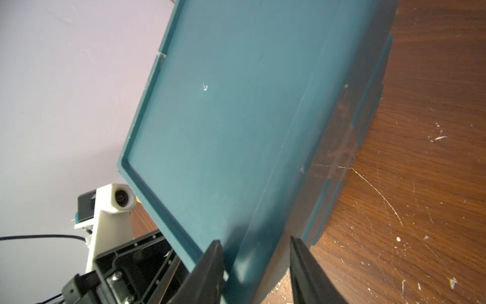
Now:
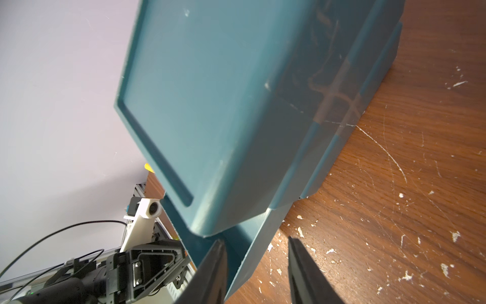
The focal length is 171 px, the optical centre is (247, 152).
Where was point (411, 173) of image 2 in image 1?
[406, 218]
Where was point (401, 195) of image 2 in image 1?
[398, 239]
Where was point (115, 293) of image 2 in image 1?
out of view
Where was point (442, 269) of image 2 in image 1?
out of view
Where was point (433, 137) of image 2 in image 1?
[422, 184]
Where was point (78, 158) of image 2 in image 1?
[56, 185]
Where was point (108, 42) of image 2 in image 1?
[106, 70]
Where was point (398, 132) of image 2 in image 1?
[391, 178]
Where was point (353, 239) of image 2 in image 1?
[355, 284]
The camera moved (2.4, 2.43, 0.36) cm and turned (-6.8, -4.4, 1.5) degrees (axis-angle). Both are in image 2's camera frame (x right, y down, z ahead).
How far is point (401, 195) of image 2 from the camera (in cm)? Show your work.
Same point in image 1: (398, 239)
Lens distortion: small, but non-square pixels can throw off triangulation
Depth ≈ 21.3 cm
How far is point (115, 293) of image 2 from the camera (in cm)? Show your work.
Same point in image 1: out of view, so can't triangulate
Depth ≈ 23.8 cm
